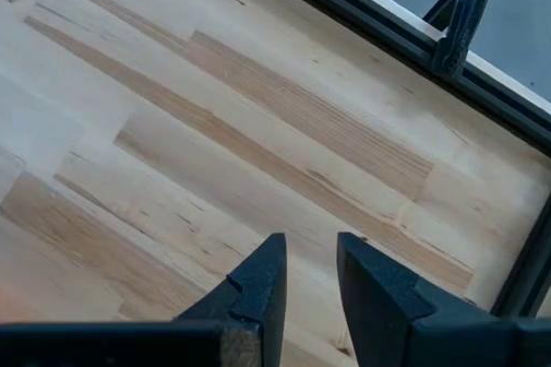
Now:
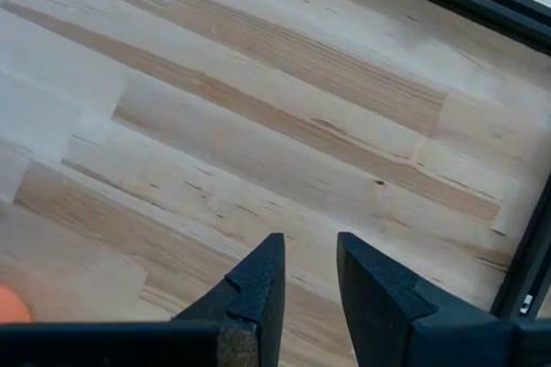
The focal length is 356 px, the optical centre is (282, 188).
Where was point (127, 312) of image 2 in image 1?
hidden
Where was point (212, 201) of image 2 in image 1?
[200, 236]
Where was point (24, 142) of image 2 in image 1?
[20, 152]
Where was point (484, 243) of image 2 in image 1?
hidden
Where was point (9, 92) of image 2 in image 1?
[15, 102]
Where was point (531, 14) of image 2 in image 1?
[514, 104]
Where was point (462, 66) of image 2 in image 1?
[450, 140]
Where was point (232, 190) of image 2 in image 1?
[222, 228]
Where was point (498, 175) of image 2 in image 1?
[473, 245]
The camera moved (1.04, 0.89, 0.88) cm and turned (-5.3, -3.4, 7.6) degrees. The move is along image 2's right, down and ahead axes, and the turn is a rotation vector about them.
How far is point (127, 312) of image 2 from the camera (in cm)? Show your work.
Match in image 1: hidden, so can't triangulate
Estimated depth ~ 27.5 cm
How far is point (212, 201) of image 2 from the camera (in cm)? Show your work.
Match in image 1: (200, 236)
Lens distortion: small
Without the rotation = (200, 236) rotated by (5.3, 3.4, -7.6) degrees = (227, 211)
Disparity in x = 227 - 212 = 15 px
Pixels from centre = 227 - 282 = -55 px
Depth = (focal length * move right - pixels from centre * move ahead) / disparity = (356 * 1.04 - (-55) * 0.88) / 15 = (370.24 - (-48.4)) / 15 = 418.64 / 15 = 27.9 cm
